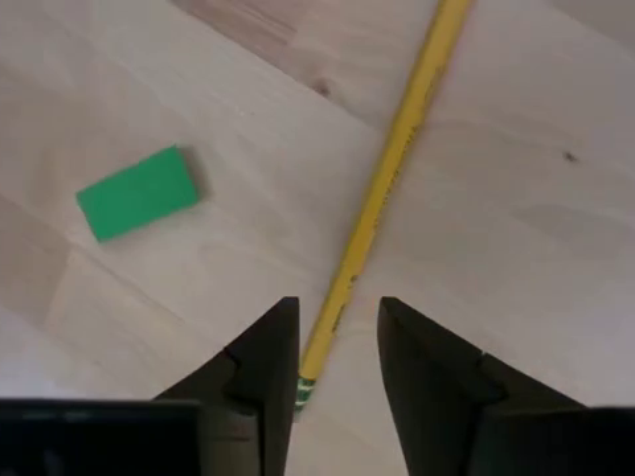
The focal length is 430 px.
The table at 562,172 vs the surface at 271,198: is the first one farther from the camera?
No
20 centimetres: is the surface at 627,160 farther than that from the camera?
No
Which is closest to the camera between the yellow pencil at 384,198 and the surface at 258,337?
surface at 258,337
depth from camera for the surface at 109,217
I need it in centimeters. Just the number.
15.0
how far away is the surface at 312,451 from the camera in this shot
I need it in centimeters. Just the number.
16.0
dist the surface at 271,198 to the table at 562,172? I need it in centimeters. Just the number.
8.4
